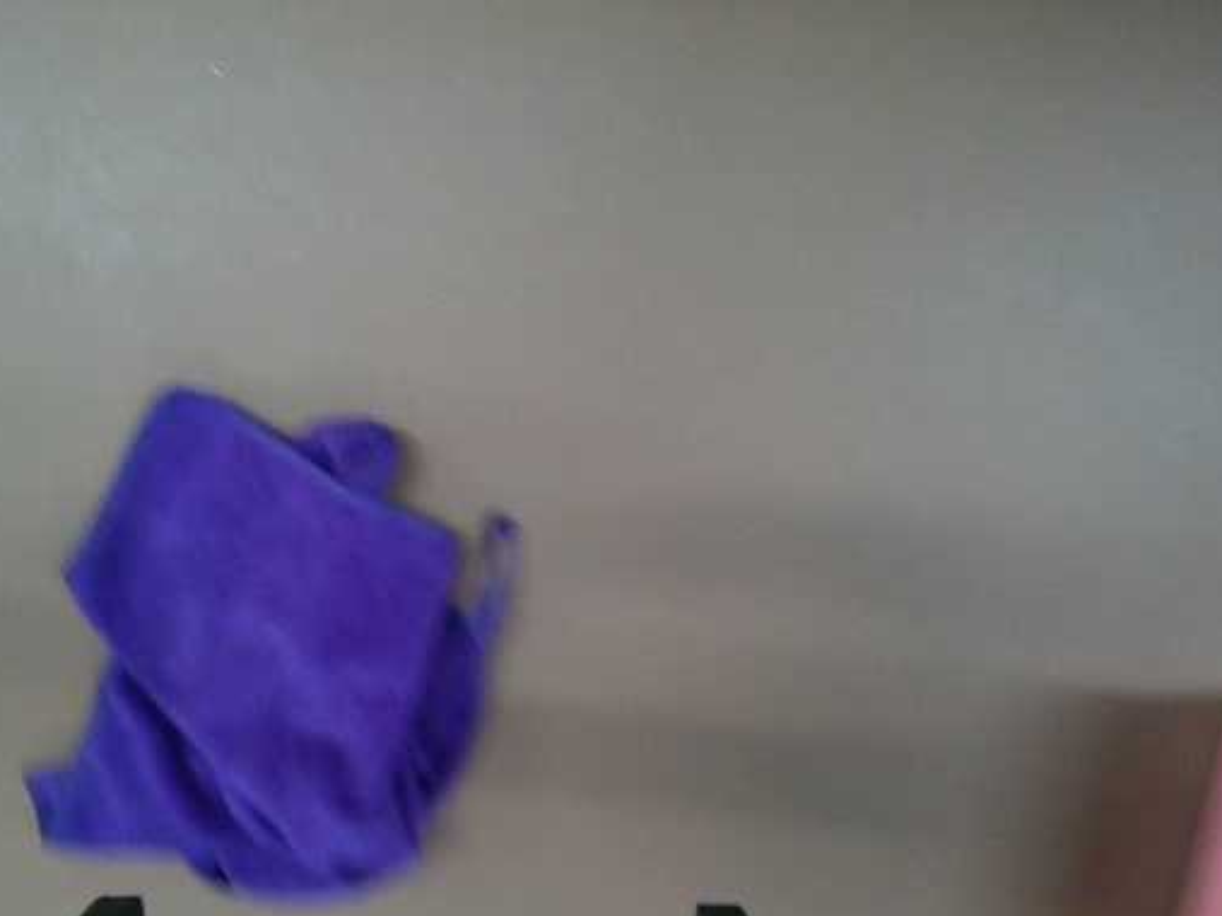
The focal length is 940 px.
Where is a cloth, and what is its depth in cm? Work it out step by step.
Location: (288, 700)
Opposite edges: (76, 601), (484, 698)
Size in the image = sqrt((484 - 76)^2 + (698 - 601)^2) = 419 px
True size: about 16.1 cm
Distance from the camera = focal length * true size / size in the image = 940 * 16.1 / 419 = 36.1 cm
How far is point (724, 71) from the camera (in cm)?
31.3
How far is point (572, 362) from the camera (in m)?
0.338
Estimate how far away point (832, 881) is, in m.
0.386
